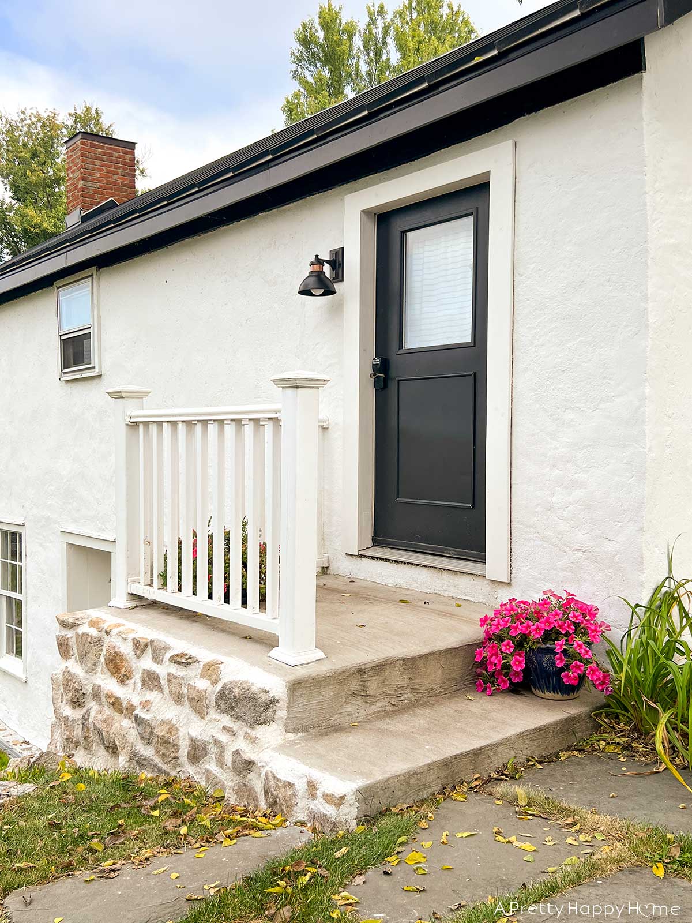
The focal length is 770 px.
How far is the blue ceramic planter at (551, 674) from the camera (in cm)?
328.1
